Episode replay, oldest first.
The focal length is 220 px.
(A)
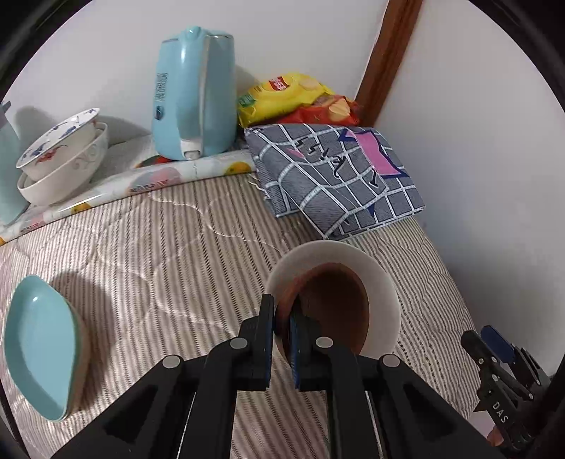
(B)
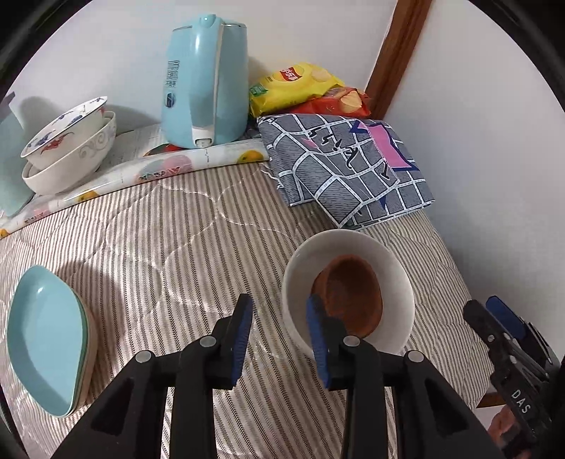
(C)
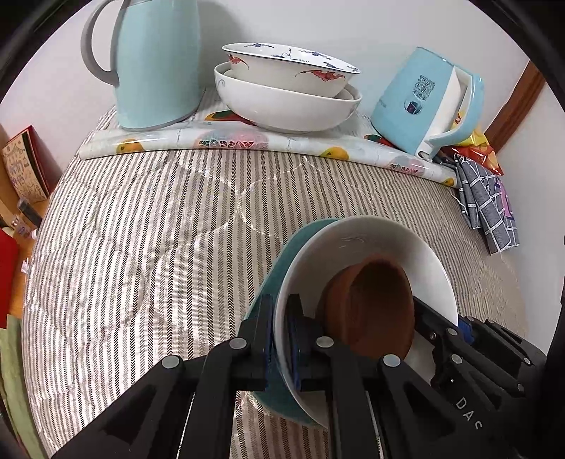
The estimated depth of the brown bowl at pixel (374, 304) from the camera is 125 millimetres.
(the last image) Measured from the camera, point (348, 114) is 216 millimetres away.
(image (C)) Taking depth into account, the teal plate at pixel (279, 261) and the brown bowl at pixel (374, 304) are 67 millimetres apart.
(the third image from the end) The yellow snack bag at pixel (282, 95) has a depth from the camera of 317 millimetres.
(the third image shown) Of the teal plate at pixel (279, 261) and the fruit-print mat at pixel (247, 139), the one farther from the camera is the fruit-print mat.
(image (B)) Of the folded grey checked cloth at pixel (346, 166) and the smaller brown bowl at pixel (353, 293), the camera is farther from the folded grey checked cloth.
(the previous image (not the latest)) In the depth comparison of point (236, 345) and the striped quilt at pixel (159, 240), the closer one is point (236, 345).
